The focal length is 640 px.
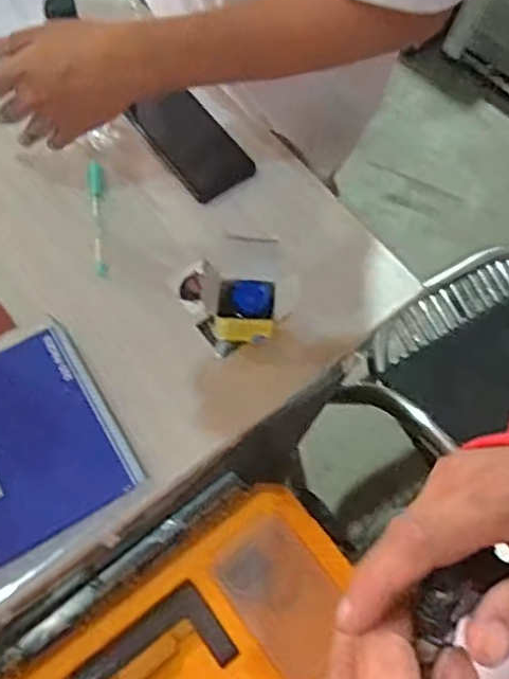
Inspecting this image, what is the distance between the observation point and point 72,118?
1.624 feet

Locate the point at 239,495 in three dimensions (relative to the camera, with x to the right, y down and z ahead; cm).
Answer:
(-1.8, 16.6, 69.7)

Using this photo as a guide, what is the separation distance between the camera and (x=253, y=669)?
61.4cm

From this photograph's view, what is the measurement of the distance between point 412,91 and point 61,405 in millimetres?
1597

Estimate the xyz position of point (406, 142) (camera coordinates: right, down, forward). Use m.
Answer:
(0.411, -0.541, 1.775)

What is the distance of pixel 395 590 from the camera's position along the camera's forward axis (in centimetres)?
25.6

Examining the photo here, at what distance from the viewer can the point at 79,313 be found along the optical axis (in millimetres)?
621

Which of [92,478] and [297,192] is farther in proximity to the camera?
[297,192]

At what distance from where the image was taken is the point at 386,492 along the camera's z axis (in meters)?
1.408

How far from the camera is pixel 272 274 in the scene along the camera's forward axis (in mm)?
649

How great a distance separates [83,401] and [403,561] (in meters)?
0.379

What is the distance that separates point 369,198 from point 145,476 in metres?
1.338

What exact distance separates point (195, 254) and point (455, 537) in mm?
454

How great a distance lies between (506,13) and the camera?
1.658m

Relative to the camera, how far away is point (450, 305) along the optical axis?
3.922 feet

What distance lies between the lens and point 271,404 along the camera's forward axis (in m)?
0.630

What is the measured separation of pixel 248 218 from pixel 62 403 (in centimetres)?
27.3

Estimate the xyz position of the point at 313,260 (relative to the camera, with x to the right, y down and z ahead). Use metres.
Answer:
(0.059, -0.083, 0.666)

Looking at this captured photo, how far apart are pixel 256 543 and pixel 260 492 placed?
0.052 m
